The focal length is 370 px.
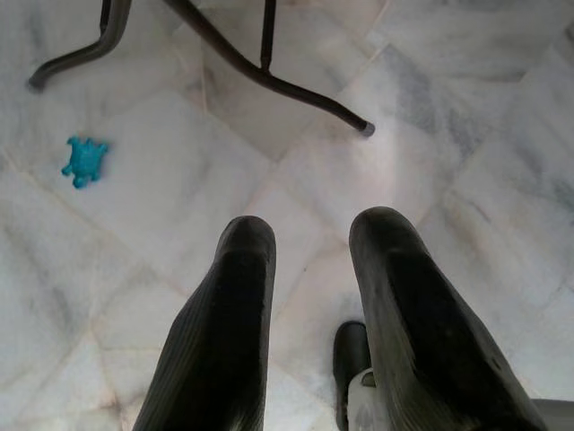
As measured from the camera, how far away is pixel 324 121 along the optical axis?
69.7cm

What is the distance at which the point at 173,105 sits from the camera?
68.8cm

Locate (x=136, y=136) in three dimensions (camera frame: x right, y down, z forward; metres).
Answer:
(-0.287, -0.148, 0.678)

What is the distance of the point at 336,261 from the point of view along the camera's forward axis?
668 mm

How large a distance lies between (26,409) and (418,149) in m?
0.842

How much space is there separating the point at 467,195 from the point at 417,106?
198mm

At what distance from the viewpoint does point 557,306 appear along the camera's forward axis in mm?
673

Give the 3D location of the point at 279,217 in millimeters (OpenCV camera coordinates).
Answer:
(-19, 4, 672)

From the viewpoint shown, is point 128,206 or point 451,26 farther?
point 451,26

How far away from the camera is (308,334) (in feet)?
2.134

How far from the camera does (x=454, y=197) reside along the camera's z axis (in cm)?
68.9

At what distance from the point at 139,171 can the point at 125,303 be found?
0.787 ft

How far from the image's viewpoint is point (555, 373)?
26.00 inches

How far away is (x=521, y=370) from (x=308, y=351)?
395 mm

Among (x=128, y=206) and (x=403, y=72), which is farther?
(x=403, y=72)

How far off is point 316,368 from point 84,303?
0.428m

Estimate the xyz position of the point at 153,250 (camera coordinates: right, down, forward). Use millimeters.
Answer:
(-245, 64, 653)

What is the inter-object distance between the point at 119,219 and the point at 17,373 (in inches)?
12.36

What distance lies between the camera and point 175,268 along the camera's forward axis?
25.69 inches

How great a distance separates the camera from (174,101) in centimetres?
68.9
